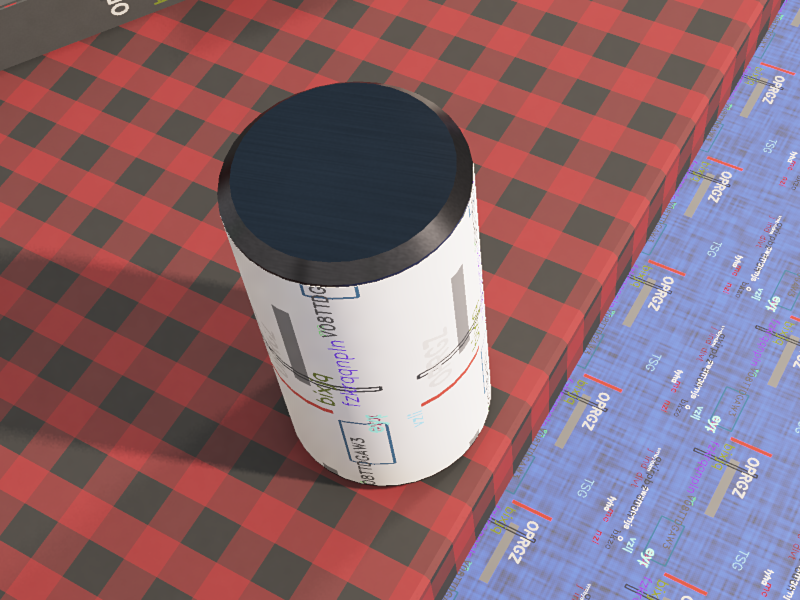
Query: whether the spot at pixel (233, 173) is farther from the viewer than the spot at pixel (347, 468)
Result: No.
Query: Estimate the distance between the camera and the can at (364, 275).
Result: 0.317 meters.
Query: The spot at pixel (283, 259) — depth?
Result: 0.320 meters.
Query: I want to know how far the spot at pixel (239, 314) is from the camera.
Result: 0.458 meters.
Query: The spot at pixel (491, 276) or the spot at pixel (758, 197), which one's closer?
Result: The spot at pixel (491, 276).
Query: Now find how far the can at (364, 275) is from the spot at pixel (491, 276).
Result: 0.146 meters.
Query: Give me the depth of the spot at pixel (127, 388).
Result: 0.446 meters.
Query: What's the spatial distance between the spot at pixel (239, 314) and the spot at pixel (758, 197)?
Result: 1.072 meters.
